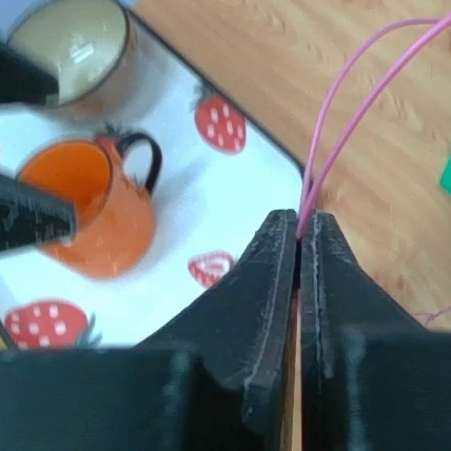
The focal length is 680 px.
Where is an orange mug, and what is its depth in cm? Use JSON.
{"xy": [74, 171], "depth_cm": 54.9}
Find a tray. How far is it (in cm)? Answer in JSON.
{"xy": [223, 187], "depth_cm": 56.8}
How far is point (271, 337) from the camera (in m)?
0.08
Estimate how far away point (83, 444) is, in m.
0.03
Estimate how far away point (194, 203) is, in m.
0.57
